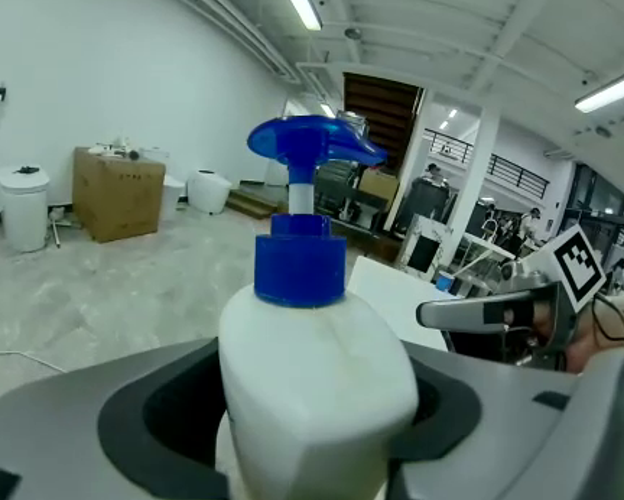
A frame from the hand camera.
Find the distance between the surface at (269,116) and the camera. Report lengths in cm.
Approx. 386.4 cm.
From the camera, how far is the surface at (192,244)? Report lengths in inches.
Approx. 72.2 in.
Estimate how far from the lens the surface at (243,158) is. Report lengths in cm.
Approx. 368.7 cm.
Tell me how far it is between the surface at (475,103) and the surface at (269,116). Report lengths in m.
Approx. 3.662 m.
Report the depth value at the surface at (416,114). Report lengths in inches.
Approx. 132.3 in.
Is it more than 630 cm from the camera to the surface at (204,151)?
No.
